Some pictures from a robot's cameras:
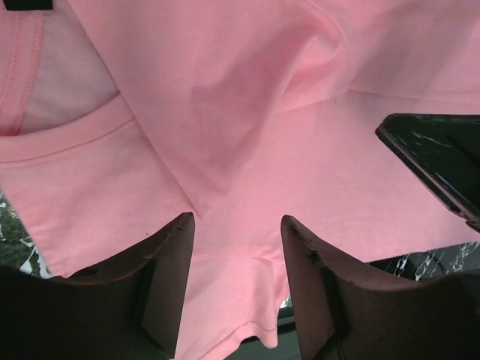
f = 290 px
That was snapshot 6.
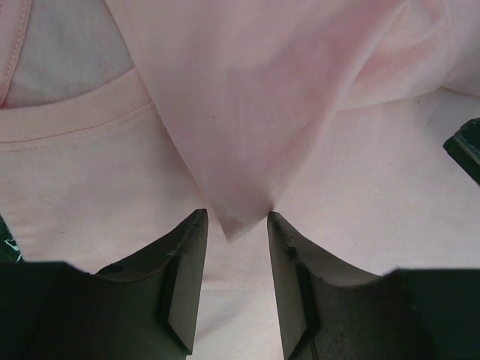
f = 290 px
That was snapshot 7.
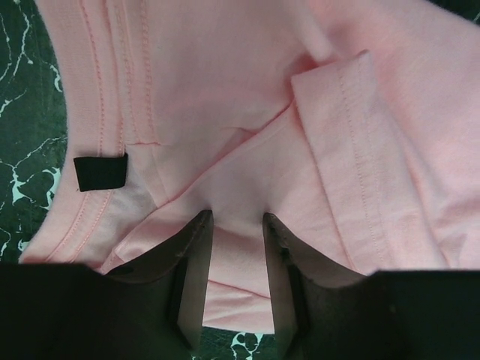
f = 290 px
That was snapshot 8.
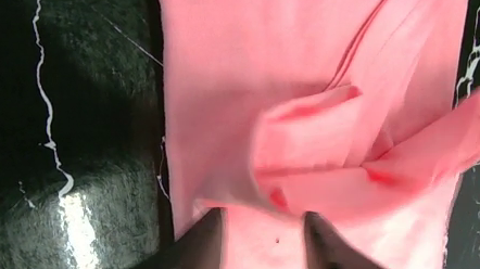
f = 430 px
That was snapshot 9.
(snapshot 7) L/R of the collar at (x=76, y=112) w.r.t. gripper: Left
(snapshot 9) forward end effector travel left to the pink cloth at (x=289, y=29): 3 inches
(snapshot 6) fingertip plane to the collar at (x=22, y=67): 2 inches
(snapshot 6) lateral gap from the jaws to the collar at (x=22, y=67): Left 4 inches
